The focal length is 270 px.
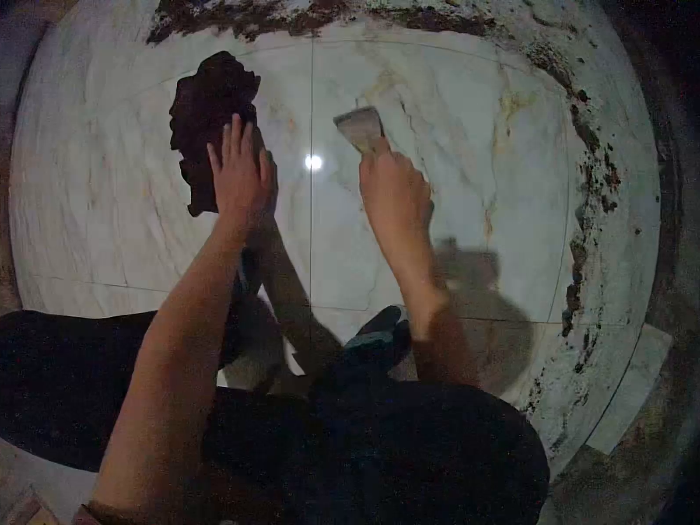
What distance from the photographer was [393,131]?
15.70 inches

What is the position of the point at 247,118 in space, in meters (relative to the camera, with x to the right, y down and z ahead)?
(-0.159, -0.244, 0.375)

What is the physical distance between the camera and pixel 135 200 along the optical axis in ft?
1.47

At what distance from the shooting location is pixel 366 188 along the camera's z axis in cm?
31.9

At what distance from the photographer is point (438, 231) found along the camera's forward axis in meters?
0.43

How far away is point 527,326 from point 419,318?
0.34m

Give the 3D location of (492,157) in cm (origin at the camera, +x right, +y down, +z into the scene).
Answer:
(25.2, -18.5, 39.5)

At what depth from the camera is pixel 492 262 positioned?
432mm

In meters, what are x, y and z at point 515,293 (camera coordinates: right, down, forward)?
(0.317, 0.049, 0.438)

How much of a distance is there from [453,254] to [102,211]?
794 mm

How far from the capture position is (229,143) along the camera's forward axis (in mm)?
371

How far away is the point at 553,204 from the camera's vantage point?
40.3 cm

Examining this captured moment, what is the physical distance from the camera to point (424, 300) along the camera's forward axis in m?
0.28

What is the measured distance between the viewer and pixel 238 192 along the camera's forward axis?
364 mm
